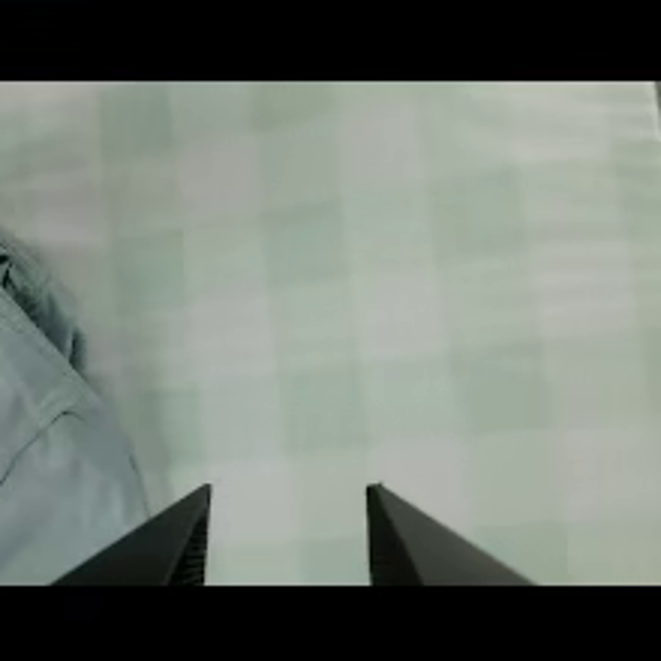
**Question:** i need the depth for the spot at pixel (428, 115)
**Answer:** 0.332 m

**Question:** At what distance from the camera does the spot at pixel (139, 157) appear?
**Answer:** 0.351 m

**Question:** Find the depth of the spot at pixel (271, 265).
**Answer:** 0.335 m

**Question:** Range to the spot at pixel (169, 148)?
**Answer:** 0.349 m

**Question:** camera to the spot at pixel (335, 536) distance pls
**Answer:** 0.313 m

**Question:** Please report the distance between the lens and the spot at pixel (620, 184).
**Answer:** 0.317 m

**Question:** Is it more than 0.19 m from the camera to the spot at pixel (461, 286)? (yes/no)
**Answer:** Yes

